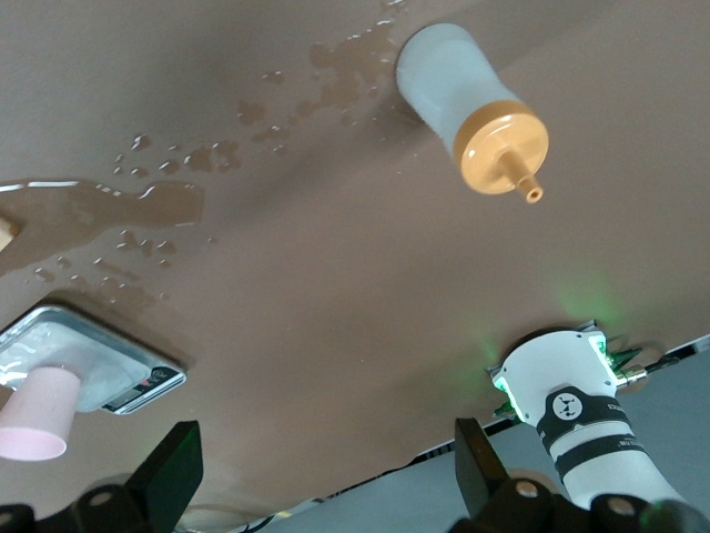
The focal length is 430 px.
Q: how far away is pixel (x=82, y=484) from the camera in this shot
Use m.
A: 0.811 meters, roughly.
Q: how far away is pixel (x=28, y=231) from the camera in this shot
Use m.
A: 0.423 meters, roughly.
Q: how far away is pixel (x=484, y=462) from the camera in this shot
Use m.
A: 0.118 meters, roughly.
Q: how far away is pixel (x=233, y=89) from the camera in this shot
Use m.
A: 0.358 meters, roughly.
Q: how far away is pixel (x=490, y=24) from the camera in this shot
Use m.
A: 0.350 meters, roughly.
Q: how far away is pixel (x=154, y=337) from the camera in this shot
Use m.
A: 0.553 meters, roughly.
